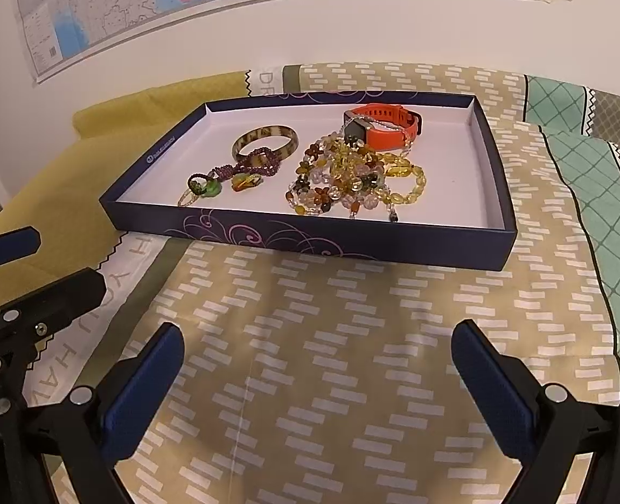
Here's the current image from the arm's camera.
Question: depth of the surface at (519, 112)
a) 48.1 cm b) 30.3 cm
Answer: b

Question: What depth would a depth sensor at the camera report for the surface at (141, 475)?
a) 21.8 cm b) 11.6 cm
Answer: b

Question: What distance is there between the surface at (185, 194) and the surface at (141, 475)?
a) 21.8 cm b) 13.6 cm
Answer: a

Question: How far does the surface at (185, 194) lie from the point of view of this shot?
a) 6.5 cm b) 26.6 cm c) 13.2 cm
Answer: b

